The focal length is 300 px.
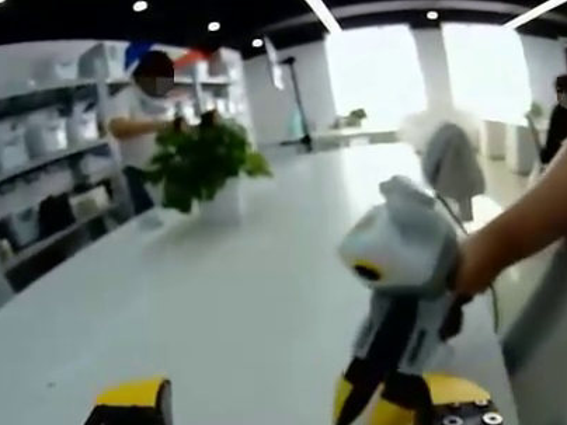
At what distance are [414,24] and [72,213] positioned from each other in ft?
17.996

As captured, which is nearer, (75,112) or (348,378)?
(348,378)

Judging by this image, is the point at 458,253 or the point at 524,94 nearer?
the point at 458,253

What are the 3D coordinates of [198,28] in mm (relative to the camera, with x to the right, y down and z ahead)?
(-1278, -2829, 3801)

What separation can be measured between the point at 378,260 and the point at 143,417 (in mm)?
164

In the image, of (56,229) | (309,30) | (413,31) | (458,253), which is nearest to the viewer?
(458,253)

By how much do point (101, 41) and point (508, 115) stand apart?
591.5 centimetres

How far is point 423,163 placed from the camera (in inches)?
41.68

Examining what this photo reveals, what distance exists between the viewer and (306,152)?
212.2 cm

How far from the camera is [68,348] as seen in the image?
381 millimetres

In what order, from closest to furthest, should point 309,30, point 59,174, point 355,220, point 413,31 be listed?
point 355,220, point 59,174, point 413,31, point 309,30

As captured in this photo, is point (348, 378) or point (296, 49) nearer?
point (348, 378)

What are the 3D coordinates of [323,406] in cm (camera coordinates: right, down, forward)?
(3.9, 18.7, 24.4)

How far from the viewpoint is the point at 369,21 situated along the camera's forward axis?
4.317m

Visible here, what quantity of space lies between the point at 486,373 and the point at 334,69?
17.615 ft

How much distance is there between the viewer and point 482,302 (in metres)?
0.327

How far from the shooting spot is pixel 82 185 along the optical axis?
2.393 m

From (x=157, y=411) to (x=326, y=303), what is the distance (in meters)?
0.356

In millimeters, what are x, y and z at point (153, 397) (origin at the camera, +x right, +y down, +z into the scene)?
(-46, 63, 82)

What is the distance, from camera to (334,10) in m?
3.843

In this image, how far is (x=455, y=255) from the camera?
0.645ft

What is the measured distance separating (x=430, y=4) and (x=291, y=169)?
4166 mm

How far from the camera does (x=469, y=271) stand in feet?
0.671
